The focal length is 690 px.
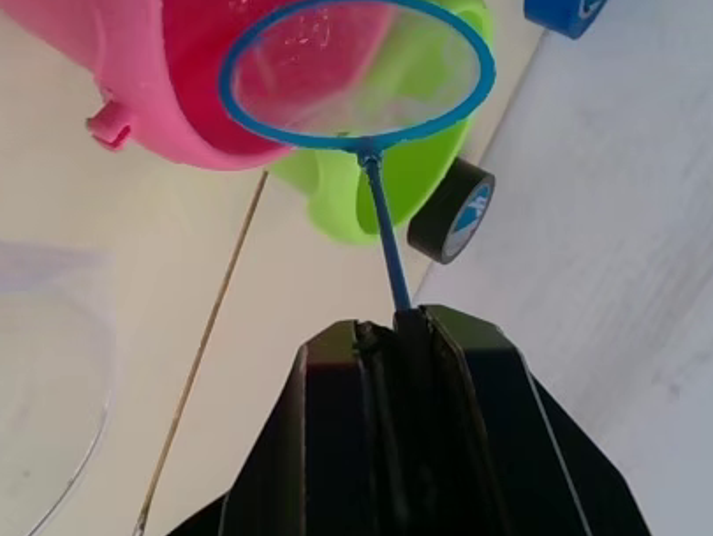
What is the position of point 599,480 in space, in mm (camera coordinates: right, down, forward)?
(22, 19, 62)

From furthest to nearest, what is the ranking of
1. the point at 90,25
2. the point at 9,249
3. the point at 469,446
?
the point at 9,249 → the point at 90,25 → the point at 469,446

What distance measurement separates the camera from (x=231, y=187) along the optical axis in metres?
0.325

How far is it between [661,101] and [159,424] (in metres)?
0.492

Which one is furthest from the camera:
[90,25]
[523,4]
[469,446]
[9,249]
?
[523,4]

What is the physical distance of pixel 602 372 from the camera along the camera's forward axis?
68.9 centimetres

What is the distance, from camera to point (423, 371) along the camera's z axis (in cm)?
7.8

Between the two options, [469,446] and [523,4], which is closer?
[469,446]

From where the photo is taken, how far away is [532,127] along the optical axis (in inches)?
26.20

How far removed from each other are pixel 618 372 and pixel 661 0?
338mm

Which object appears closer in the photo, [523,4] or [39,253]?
[39,253]

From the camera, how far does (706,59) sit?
58.3cm

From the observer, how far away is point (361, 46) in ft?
0.593

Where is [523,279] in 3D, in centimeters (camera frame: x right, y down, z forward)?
(17.0, 1.2, 70.5)

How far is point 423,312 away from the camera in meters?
0.087

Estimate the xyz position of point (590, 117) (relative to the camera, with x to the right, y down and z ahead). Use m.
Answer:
(0.212, -0.136, 0.638)

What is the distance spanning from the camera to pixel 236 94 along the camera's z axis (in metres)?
0.165

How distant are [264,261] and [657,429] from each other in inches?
18.74

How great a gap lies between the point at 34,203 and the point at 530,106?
528 mm

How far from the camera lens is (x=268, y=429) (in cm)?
6.8

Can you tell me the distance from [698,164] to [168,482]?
1.665ft

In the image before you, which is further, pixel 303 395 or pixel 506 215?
pixel 506 215

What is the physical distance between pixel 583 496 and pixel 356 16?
152 mm
